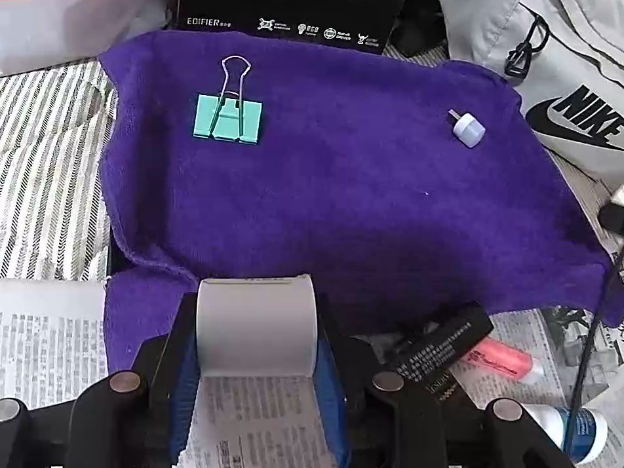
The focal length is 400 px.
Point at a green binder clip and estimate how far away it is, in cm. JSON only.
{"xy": [226, 118], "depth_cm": 25.2}
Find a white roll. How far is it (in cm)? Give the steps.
Location: (252, 326)
Opposite edges: (196, 326), (316, 325)
Apparent span = sqrt((316 - 196)^2 + (326 - 325)^2) = 120 px
True span ≈ 3.1 cm
Distance from the camera = focal length * true span / apparent span = 400 * 3.1 / 120 = 10.3 cm
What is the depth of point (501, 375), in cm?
18.8
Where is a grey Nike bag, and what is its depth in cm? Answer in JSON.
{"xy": [586, 101], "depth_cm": 28.6}
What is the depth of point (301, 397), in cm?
17.0
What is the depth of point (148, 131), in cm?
22.3
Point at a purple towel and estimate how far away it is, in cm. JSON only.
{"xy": [357, 189], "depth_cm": 25.1}
